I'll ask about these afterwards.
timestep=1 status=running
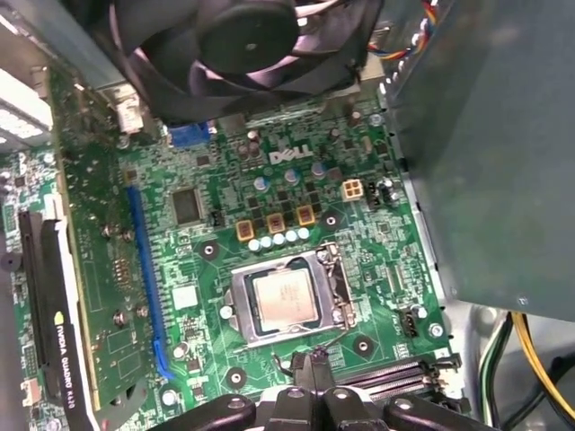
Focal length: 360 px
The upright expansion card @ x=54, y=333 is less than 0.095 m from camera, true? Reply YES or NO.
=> NO
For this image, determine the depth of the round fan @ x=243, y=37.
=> 0.121 m
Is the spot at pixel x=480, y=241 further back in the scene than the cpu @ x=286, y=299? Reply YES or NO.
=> NO
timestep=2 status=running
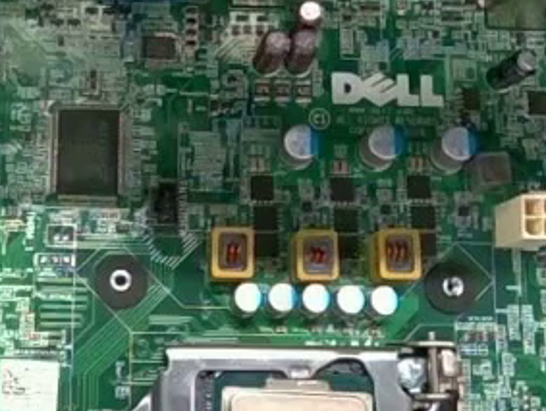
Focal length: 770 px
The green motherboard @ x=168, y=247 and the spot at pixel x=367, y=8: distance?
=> 0.076 m
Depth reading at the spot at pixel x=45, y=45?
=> 0.175 m
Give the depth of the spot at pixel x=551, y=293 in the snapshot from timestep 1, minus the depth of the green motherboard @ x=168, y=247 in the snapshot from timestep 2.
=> -0.043 m
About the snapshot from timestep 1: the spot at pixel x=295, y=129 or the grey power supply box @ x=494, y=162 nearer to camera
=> the grey power supply box @ x=494, y=162
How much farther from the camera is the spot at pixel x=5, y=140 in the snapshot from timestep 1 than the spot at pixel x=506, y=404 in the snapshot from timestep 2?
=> 0.029 m
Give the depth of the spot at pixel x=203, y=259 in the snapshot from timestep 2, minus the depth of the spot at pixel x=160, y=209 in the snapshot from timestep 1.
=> -0.045 m
